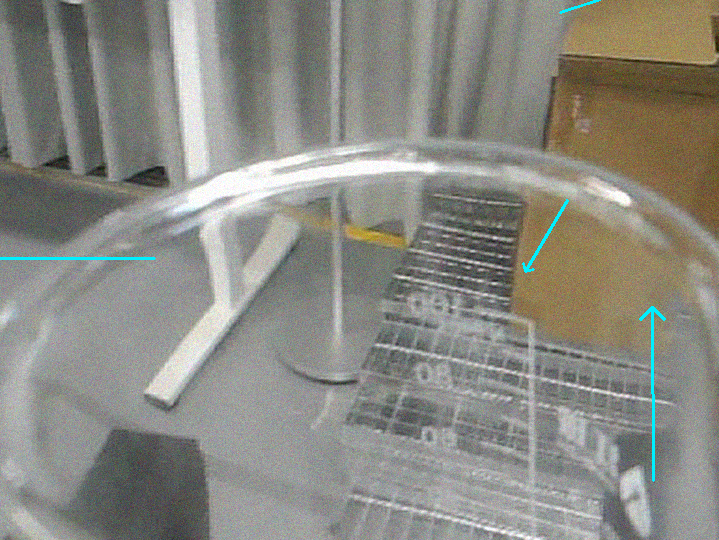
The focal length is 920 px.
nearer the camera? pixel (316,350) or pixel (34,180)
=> pixel (316,350)
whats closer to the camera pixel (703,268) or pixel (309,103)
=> pixel (703,268)
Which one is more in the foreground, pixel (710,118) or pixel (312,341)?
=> pixel (710,118)
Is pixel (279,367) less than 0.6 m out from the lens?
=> no
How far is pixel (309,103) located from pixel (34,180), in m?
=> 0.80 m
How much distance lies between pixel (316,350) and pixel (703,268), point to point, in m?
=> 1.37 m
